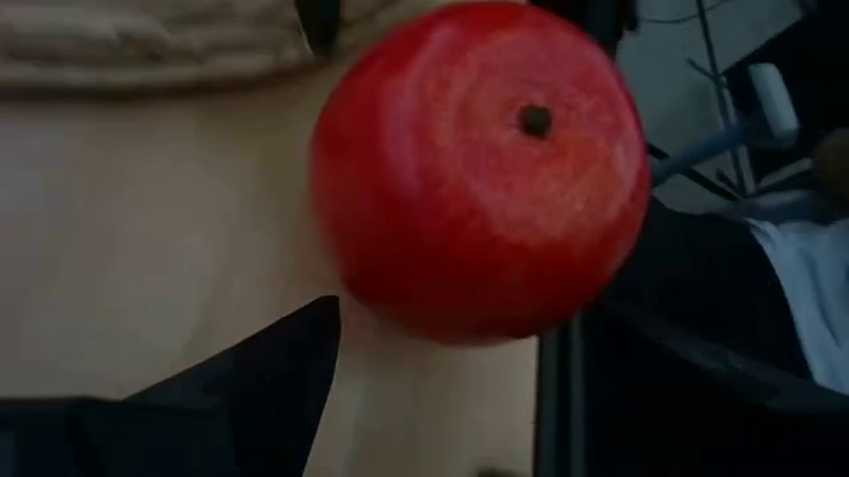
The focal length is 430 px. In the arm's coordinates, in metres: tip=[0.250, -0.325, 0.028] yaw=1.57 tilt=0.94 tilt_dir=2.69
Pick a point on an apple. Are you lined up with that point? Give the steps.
Apple: pixel (480, 168)
Going straight down, the gripper lands at: (467, 317)
Error right in the image ≈ -0.020 m, ignoring height (the point only appears right of the landing spot because of the viewpoint)
Error up in the image ≈ 0.017 m
Image right, in the arm's axes = (cos(yaw), sin(yaw)) = (cos(1.57), sin(1.57)) = (0.001, 1.000)
Image up, in the arm's axes = (-sin(yaw), cos(yaw)) = (-1.000, 0.001)
Move = error right · image right + error up · image up = -0.020 · (0.001, 1.000) + 0.017 · (-1.000, 0.001) = (-0.017, -0.020) m
Target = tip + move = (0.250, -0.325) + (-0.017, -0.020) = (0.233, -0.345) m
Distance to move = √((-0.017)² + (-0.020)²) = 0.026 m
Lined up (within 0.02 m)? 0.026 ≥ 0.02, so no
